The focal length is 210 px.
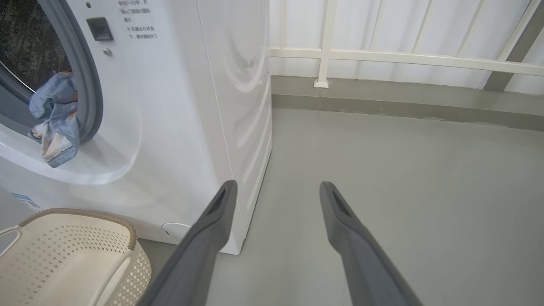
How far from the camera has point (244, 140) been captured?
395 millimetres

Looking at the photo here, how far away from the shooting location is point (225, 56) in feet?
0.877

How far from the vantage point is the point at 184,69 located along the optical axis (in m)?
0.193

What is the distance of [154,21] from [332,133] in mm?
716

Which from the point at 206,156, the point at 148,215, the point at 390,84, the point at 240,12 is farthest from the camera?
the point at 390,84

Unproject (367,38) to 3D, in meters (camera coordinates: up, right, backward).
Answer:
(0.469, 0.385, -0.832)

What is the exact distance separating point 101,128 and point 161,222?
20.8 cm

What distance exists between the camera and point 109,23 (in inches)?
7.44

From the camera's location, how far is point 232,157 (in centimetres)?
33.9

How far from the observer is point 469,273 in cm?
41.1

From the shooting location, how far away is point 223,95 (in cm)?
27.8

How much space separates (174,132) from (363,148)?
0.654 metres

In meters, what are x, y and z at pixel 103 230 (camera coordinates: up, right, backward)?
(-0.165, -0.362, -0.426)

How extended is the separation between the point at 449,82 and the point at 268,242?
1110mm

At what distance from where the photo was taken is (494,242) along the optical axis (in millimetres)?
454

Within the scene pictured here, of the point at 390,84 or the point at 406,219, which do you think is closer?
the point at 406,219

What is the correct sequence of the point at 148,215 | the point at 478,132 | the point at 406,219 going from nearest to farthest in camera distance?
the point at 148,215, the point at 406,219, the point at 478,132

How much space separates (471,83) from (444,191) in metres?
0.726

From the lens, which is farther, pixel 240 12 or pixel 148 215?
pixel 148 215

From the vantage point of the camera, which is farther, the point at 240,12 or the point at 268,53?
the point at 268,53

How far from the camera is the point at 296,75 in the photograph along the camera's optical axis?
102.7 centimetres

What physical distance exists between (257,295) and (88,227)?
389 millimetres

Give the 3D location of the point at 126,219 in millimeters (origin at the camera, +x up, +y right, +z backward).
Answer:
(-139, -310, -425)
